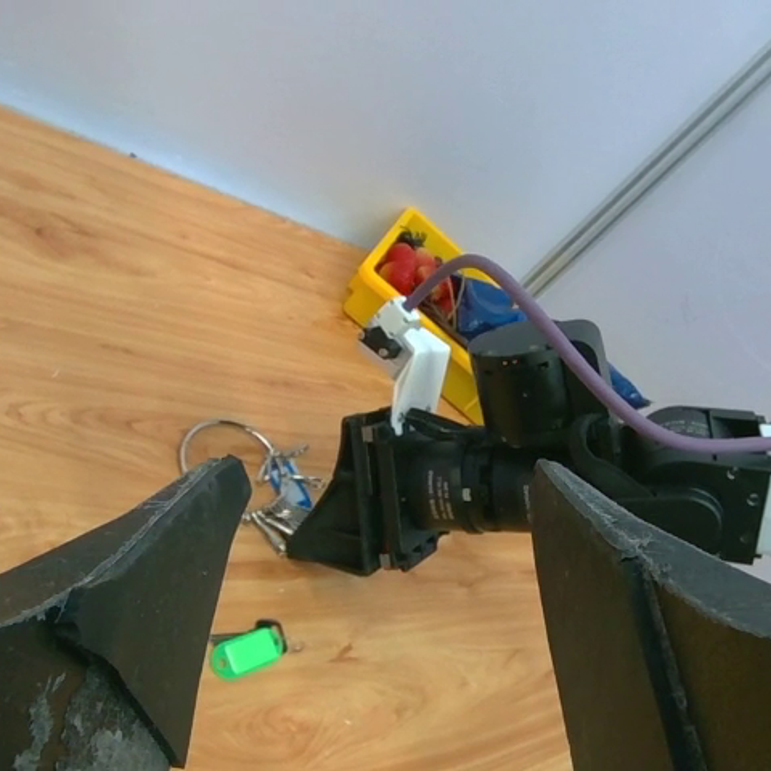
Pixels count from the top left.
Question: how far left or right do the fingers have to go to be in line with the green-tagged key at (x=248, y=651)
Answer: left: 81 millimeters

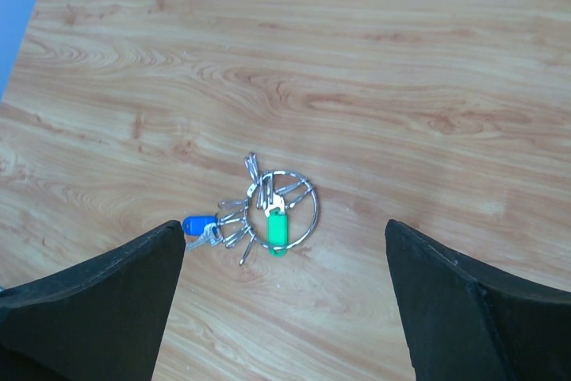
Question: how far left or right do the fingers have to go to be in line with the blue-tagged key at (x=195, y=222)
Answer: left: 98 millimeters

